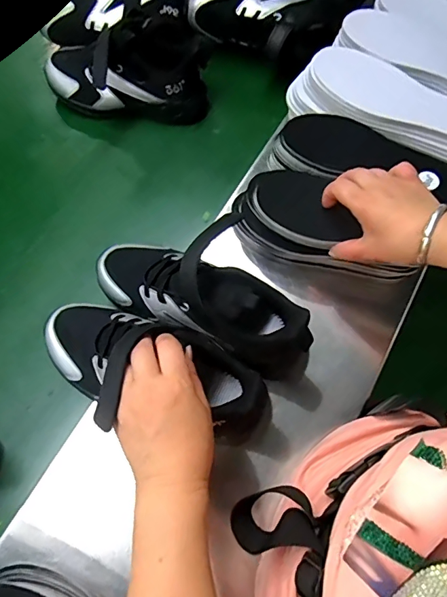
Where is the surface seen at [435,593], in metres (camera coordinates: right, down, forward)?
(0.080, 0.112, 0.168)

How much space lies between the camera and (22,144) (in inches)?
22.97

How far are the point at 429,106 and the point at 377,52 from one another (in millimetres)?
90

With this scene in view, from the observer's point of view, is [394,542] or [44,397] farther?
[44,397]

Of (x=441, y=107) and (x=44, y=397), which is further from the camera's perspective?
(x=441, y=107)

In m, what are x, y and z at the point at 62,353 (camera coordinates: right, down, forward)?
(-0.151, 0.052, 0.414)

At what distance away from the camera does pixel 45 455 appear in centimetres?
45.2

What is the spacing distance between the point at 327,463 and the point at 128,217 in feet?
1.175

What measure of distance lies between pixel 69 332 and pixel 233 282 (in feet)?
0.530

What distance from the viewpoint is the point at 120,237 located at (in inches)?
20.99

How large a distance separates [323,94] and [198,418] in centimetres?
40.3

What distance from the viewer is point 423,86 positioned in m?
0.511

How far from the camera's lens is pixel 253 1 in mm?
577

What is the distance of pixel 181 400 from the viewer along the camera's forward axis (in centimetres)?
30.7

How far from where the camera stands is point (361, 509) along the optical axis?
247 millimetres

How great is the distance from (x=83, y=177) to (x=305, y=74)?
0.987 ft

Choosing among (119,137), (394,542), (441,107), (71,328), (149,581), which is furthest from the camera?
(119,137)

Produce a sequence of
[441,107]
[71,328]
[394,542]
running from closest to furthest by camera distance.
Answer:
[394,542] < [71,328] < [441,107]

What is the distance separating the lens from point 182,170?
57.3 cm

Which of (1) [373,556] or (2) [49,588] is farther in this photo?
(2) [49,588]

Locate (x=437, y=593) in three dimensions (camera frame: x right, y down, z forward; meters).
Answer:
(0.081, 0.111, 0.167)

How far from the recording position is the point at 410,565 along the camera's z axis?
218mm
